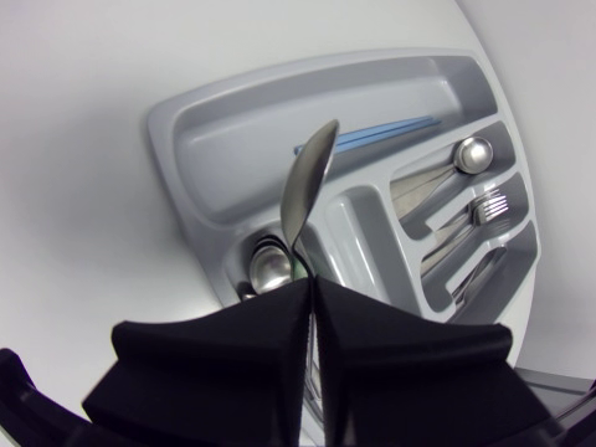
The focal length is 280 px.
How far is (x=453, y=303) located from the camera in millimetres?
203

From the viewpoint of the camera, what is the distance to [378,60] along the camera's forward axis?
18.6 centimetres

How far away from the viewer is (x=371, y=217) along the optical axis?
193mm

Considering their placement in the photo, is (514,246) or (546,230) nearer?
(514,246)

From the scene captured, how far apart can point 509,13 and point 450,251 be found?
19.16 inches

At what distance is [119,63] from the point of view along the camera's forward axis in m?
0.154

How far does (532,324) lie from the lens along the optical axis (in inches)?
19.68

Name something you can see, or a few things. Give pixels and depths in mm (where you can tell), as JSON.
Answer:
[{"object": "fork", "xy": [492, 205], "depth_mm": 290}, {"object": "thin blue strip", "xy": [384, 129], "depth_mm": 238}, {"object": "polished metal spoon", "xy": [307, 186]}]

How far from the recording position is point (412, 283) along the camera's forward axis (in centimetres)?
18.7

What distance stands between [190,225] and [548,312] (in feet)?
2.463

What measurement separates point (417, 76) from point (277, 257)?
250 mm

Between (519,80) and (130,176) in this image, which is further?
(519,80)

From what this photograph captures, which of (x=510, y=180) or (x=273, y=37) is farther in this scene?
(x=510, y=180)

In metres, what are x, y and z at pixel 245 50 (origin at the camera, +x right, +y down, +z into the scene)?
(-0.045, -0.138, 0.194)

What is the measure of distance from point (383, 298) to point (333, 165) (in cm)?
11.3

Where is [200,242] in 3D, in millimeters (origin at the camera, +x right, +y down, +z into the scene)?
(-52, 11, 145)

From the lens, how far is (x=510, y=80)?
37.8cm

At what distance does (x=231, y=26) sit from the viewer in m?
0.190
